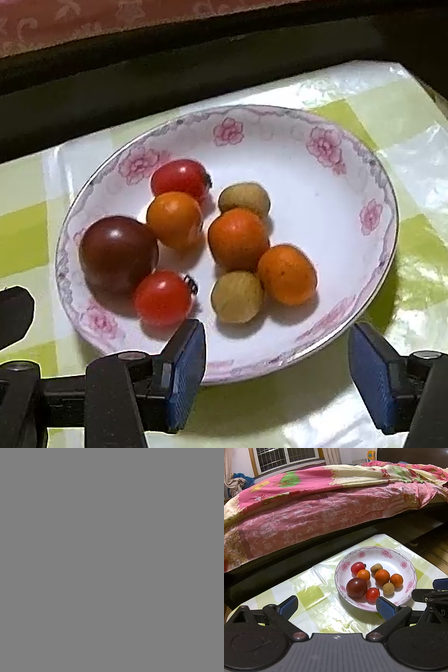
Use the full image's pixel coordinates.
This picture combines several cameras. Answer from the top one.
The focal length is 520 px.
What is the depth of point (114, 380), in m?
0.09
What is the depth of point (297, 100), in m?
0.36
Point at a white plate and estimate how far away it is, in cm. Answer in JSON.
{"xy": [331, 170], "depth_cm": 30.0}
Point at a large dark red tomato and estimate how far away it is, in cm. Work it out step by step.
Pixel: (119, 253)
Edges: (119, 216), (119, 295)
Apparent span = 295 − 216 = 79 px
True span ≈ 4.0 cm
Distance = focal length × true span / apparent span = 520 × 4.0 / 79 = 26.3 cm
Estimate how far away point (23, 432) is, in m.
0.07
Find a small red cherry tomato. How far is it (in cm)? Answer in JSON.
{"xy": [164, 299], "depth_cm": 24.4}
